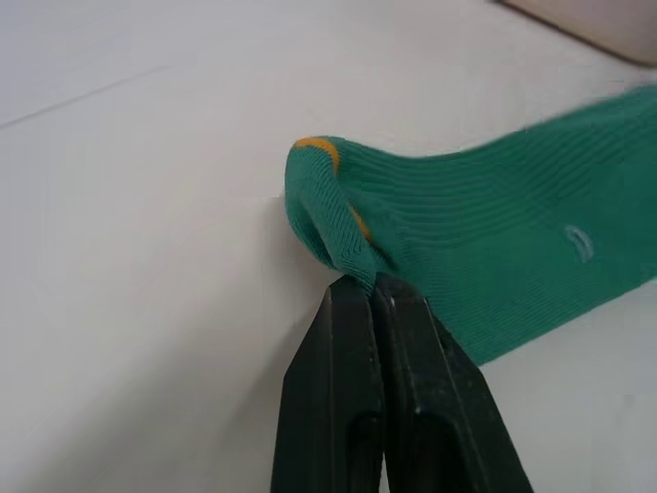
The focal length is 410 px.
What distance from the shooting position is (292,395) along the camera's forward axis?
6.1 centimetres

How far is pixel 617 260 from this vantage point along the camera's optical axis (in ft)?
0.42

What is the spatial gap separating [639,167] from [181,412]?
0.525 feet

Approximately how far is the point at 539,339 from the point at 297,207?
75mm

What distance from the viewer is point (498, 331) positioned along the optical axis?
110mm

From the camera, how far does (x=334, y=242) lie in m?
0.09

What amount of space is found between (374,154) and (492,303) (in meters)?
0.05

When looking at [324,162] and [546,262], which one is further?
[546,262]

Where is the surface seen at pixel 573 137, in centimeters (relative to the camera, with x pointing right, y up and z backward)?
(8.5, 3.7, -14.0)

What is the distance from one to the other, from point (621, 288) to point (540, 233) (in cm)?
2.9

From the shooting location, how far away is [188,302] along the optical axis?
115mm

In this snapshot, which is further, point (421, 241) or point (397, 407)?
point (421, 241)

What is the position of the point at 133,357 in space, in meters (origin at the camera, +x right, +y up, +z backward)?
(-0.049, -0.028, -0.104)

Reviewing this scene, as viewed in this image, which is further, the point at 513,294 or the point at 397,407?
the point at 513,294

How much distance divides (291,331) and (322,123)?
97 mm

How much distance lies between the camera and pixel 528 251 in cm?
12.5

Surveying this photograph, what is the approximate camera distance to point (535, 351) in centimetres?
11.0

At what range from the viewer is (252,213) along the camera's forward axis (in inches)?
5.34

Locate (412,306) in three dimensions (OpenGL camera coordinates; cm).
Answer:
(1.5, -1.1, -7.3)

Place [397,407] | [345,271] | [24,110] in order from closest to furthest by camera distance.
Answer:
1. [397,407]
2. [345,271]
3. [24,110]

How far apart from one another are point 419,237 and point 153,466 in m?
0.09

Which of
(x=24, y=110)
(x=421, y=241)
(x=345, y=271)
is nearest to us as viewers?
(x=345, y=271)

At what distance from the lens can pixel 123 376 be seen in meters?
0.10
